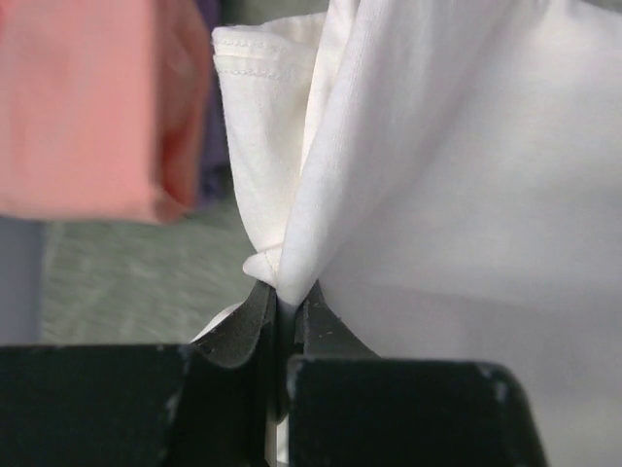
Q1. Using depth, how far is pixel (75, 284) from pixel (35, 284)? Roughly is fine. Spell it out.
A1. Three inches

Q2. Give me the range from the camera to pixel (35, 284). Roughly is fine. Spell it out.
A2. Fifteen inches

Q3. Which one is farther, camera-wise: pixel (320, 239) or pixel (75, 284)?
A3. Pixel (75, 284)

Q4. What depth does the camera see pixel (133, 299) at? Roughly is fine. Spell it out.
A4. Thirteen inches

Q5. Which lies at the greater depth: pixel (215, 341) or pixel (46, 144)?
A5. Pixel (46, 144)

